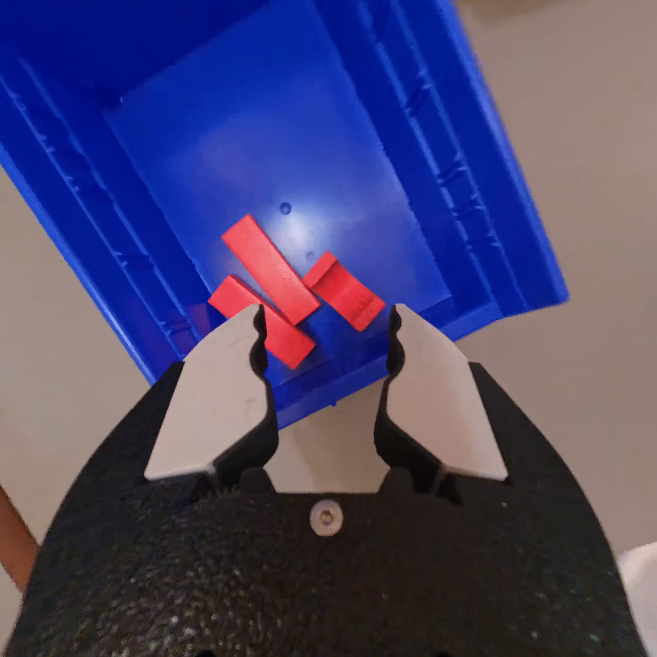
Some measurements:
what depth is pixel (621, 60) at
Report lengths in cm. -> Around 21.3 centimeters
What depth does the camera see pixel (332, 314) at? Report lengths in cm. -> Around 24.3 centimeters
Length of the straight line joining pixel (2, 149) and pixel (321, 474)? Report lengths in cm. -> Around 30.6 centimeters
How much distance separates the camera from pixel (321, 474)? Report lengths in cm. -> Around 27.1 centimeters
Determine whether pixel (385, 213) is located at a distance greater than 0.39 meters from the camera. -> Nope
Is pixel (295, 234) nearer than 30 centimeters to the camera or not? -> Yep
